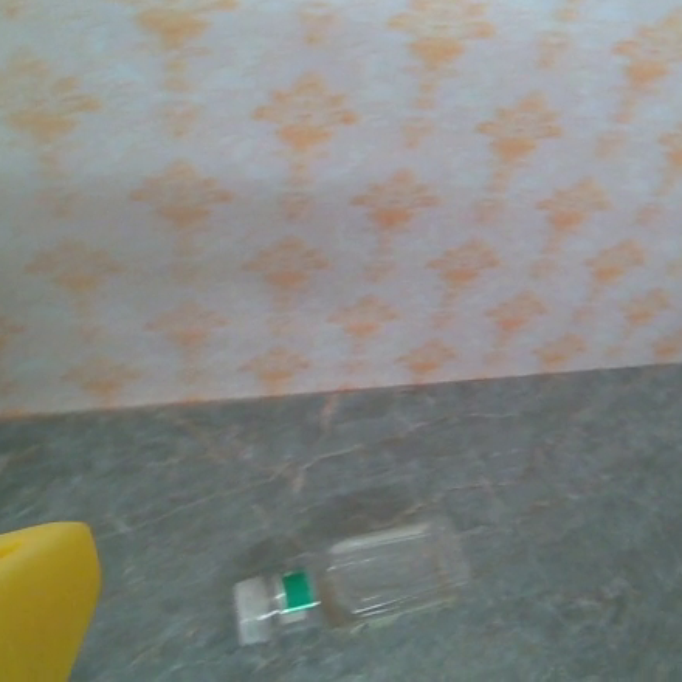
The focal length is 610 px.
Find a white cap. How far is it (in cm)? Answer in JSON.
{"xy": [254, 603], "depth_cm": 39.9}
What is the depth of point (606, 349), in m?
0.643
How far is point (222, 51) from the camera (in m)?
0.321
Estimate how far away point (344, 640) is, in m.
0.438
